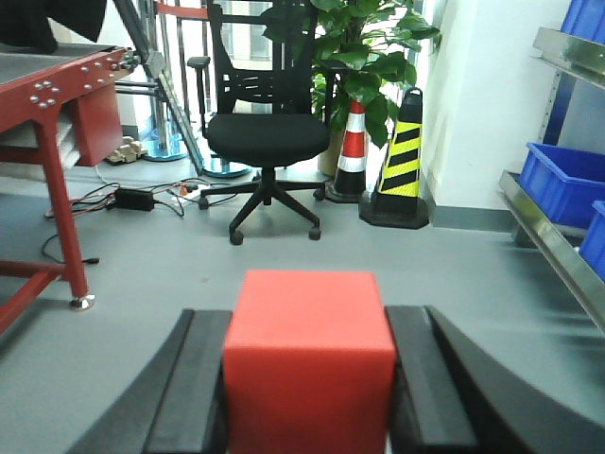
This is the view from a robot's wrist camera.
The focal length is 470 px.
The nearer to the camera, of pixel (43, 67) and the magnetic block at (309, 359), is the magnetic block at (309, 359).
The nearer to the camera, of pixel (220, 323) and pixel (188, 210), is pixel (220, 323).
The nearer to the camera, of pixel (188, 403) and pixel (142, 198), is pixel (188, 403).
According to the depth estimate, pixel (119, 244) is 1.98 m from the camera.
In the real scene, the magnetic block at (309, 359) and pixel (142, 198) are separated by 2.27 m, point to point.
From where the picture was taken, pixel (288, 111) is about 2.25 m away.
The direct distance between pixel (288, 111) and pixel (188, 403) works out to 2.23 m.
